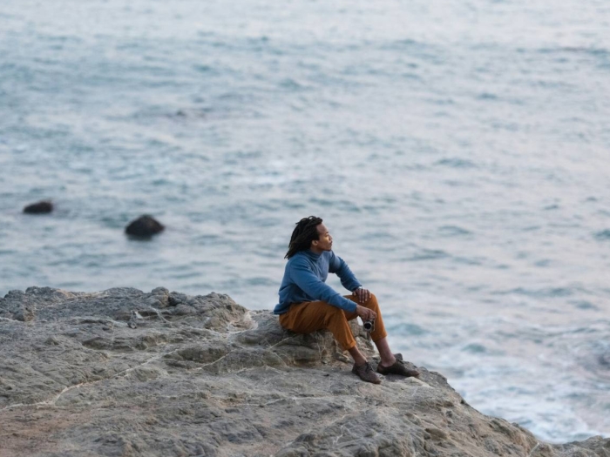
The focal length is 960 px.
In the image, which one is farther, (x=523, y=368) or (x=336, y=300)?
(x=523, y=368)

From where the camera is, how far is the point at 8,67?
4379 cm

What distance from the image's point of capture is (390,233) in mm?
24278

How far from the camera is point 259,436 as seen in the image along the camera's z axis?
7.02m

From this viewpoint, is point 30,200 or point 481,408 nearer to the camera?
point 481,408

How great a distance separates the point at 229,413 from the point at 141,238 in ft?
55.4

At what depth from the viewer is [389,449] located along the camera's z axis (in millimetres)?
6889

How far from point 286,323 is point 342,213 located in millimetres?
16794

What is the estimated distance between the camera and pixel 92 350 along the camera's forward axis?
840cm

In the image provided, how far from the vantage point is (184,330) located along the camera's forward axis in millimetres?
8928

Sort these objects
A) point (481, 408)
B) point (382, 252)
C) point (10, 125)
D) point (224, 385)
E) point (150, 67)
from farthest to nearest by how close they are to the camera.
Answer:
point (150, 67) > point (10, 125) > point (382, 252) > point (481, 408) > point (224, 385)

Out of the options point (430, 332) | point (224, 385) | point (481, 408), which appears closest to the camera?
point (224, 385)

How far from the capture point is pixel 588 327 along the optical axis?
1884 cm

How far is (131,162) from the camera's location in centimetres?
2973

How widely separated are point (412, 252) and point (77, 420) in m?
16.7

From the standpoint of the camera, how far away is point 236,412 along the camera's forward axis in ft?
24.1

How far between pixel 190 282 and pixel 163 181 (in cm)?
734

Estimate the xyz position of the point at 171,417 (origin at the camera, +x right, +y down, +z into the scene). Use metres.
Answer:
(-1.00, 1.41, 7.11)

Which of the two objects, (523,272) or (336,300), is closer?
(336,300)

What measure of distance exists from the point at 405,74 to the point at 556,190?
1595 centimetres

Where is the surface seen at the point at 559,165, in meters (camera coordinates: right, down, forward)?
(7.63, -1.88, 29.08)

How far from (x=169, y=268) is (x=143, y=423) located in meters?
15.1

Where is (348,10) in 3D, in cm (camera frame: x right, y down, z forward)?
(275, -1391, 6142)
